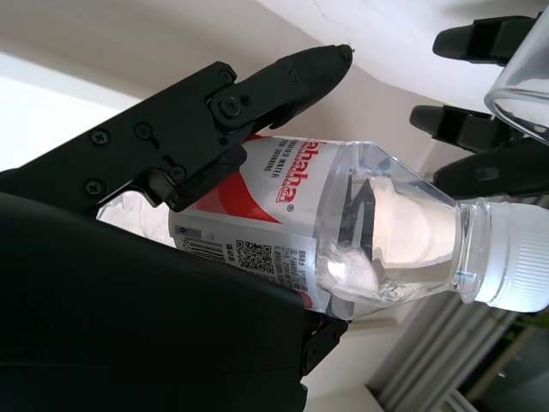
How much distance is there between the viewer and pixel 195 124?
0.262ft

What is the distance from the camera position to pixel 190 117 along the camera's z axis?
0.261 ft
